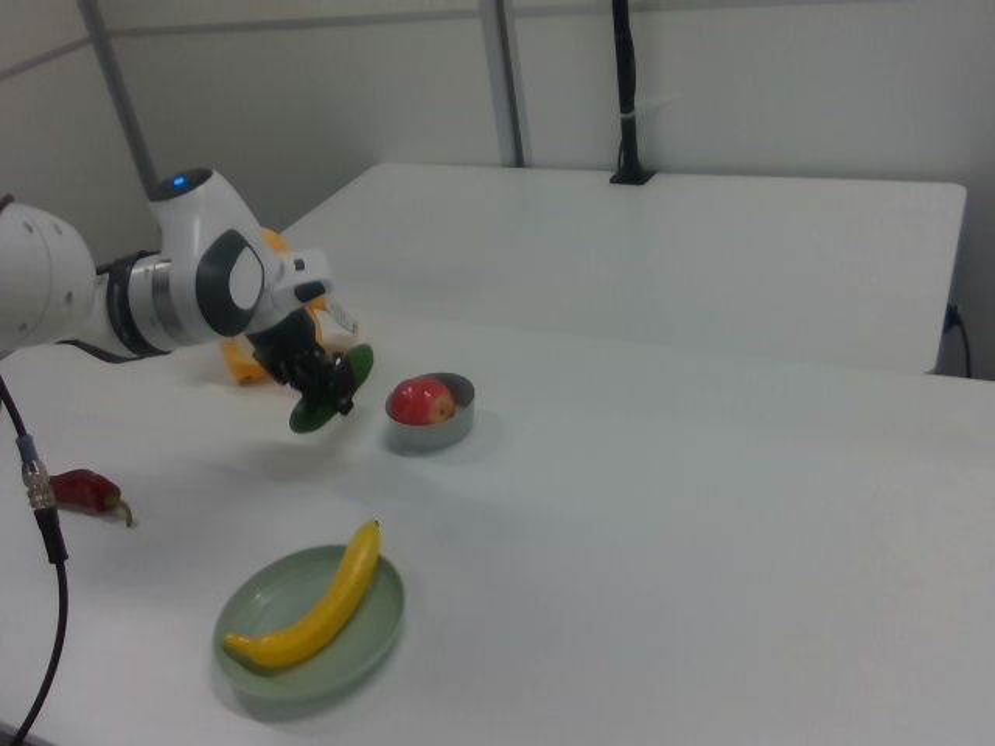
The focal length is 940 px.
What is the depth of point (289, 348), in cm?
107.6
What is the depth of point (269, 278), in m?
1.020
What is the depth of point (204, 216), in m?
0.931
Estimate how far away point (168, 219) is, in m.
0.926
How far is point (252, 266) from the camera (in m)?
0.954
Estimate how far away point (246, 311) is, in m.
0.937
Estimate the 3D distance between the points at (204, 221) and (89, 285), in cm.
22.5
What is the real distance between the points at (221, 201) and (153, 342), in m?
0.157
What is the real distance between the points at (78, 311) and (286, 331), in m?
0.355
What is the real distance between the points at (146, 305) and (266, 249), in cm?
15.9
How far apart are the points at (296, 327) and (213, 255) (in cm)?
17.3
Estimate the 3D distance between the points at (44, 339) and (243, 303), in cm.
24.1
